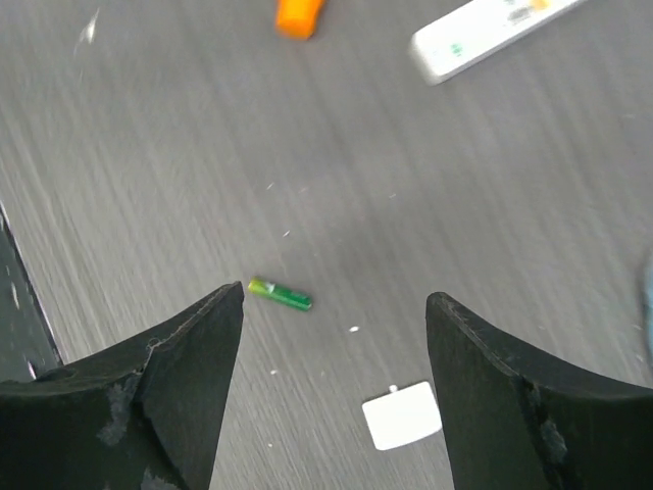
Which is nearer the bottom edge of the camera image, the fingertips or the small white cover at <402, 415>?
The small white cover at <402, 415> is nearer the bottom of the camera image than the fingertips.
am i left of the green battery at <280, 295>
No.
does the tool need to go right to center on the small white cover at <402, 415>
Yes.
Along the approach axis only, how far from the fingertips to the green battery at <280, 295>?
Looks like 8.3 centimetres.
